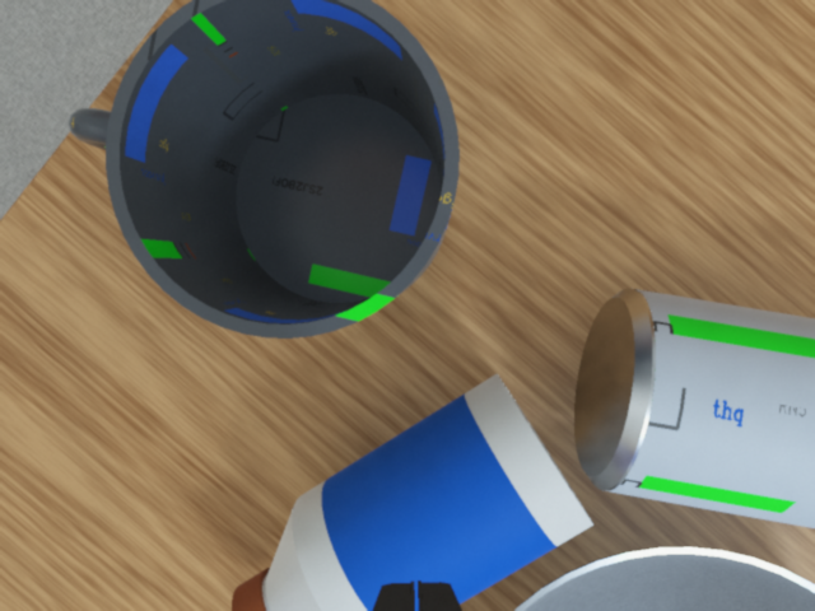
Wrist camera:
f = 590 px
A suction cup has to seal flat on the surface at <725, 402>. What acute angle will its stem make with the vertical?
9 deg
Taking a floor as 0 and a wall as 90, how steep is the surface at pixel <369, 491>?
52 deg
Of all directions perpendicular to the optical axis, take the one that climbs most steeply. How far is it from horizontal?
5 deg
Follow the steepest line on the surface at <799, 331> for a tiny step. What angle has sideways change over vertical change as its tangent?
30 deg
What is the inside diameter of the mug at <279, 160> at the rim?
0.09 metres
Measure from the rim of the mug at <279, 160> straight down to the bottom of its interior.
0.09 metres
